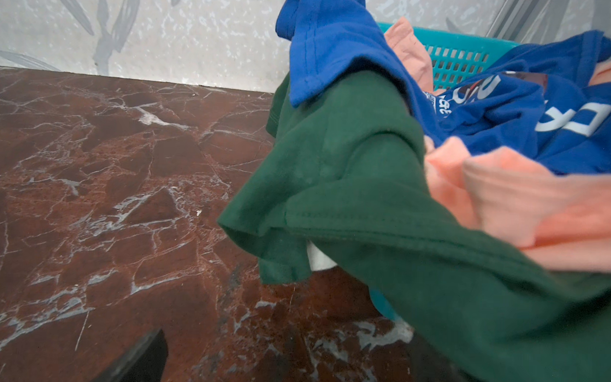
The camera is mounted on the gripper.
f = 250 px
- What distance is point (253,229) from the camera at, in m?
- About 0.12 m
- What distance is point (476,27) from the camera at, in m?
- About 0.41 m
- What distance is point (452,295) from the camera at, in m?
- About 0.08 m
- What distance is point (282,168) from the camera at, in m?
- About 0.12 m
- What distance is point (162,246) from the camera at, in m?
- About 0.19 m
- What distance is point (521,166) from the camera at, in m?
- About 0.11 m
